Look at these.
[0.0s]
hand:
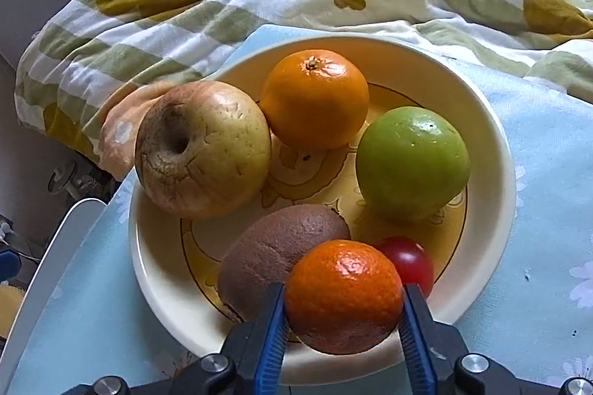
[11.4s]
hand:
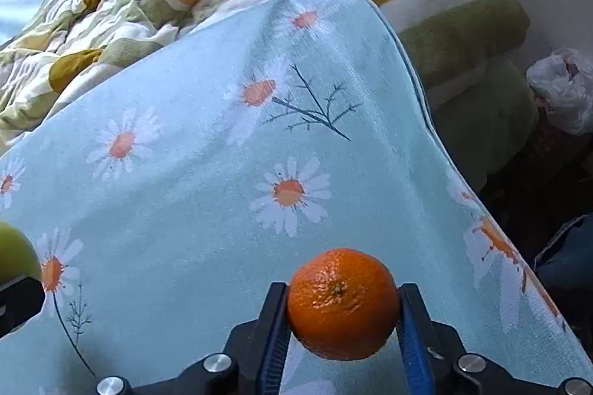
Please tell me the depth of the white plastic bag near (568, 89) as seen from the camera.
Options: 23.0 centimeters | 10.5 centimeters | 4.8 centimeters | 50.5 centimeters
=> 50.5 centimeters
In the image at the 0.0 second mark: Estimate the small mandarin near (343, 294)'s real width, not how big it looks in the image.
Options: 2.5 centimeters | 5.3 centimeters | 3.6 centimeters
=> 3.6 centimeters
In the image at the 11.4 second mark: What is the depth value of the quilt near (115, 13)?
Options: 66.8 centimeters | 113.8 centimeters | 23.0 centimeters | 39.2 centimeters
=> 66.8 centimeters
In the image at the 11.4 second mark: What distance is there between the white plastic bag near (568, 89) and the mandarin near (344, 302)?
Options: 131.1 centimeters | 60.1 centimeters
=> 60.1 centimeters
